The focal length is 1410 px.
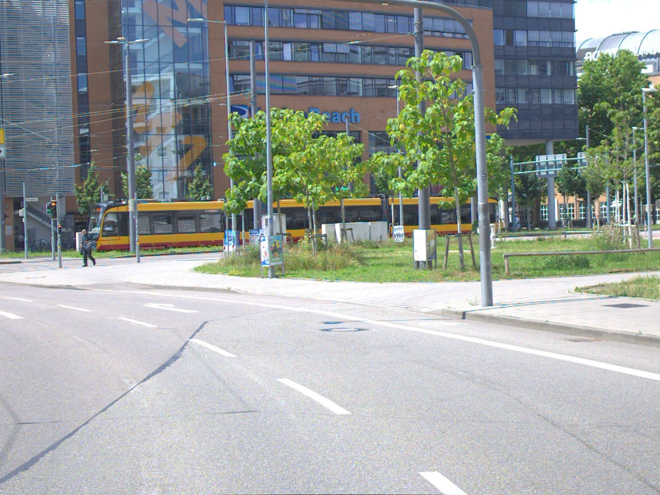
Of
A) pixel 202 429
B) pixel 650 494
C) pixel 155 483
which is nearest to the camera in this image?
pixel 650 494

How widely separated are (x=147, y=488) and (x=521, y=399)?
527 cm

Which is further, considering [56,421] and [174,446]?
[56,421]

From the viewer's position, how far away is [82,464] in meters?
9.59

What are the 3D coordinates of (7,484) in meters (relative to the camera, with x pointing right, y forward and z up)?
(-2.02, 8.86, -1.47)

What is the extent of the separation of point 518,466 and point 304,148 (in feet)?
122

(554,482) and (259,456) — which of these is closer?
(554,482)

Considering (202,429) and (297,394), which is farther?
(297,394)

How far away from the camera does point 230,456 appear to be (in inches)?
392

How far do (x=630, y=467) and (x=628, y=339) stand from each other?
10.2m

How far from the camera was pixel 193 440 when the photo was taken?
10589mm

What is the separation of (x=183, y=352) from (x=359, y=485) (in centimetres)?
1028

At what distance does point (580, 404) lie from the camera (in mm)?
12518

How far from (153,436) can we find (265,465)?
1.74 meters

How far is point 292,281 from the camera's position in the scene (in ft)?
135

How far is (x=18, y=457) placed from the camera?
32.5 feet

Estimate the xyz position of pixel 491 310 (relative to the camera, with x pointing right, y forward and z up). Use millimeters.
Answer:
(2868, 25038, -1103)

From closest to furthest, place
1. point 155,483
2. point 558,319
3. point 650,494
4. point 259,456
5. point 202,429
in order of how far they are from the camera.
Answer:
point 650,494
point 155,483
point 259,456
point 202,429
point 558,319

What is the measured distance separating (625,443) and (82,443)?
4.01 meters

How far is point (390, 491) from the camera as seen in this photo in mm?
8354

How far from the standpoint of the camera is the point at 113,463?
31.5 ft

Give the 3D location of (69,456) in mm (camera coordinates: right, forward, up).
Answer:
(-1829, 9907, -1457)

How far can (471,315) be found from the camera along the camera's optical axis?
80.6 feet
